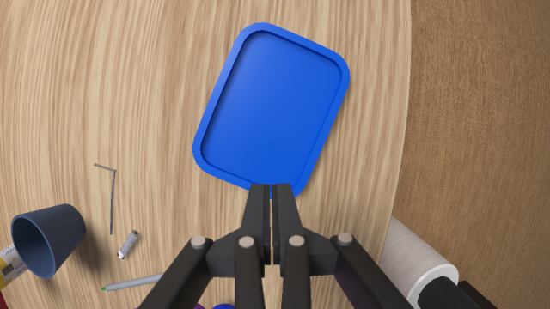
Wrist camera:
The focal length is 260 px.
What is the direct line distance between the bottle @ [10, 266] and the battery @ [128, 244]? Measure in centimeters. 20 centimeters
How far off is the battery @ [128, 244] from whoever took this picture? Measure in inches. 10 inches
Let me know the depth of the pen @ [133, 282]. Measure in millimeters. 261 millimeters
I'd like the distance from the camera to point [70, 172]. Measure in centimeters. 25 centimeters
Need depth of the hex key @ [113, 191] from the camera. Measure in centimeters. 25 centimeters
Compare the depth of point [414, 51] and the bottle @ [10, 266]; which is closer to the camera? the bottle @ [10, 266]
